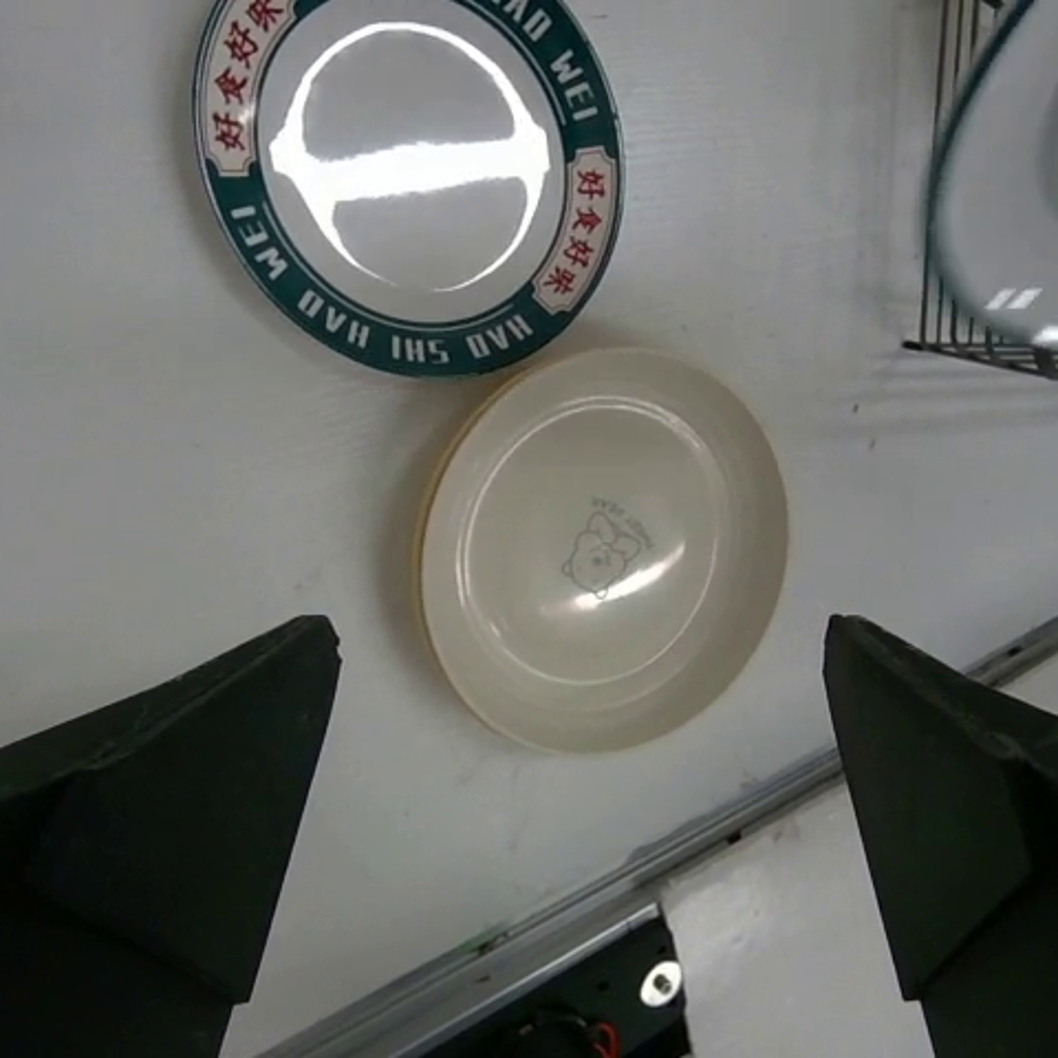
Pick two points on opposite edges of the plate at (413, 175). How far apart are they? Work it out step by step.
Physical size ~ 17.4 cm
Edge pixels: (208, 188), (622, 188)
Size in pixels = 622 - 208 = 414 px
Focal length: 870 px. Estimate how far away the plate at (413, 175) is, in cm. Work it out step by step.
Depth = focal length * physical size / size in pixels = 870 * 17.4 / 414 = 36.6 cm
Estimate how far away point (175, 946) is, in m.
0.095
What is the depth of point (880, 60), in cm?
47.2
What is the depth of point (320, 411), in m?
0.358
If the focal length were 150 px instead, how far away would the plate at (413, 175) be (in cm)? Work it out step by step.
Depth = focal length * physical size / size in pixels = 150 * 17.4 / 414 = 6.3 cm
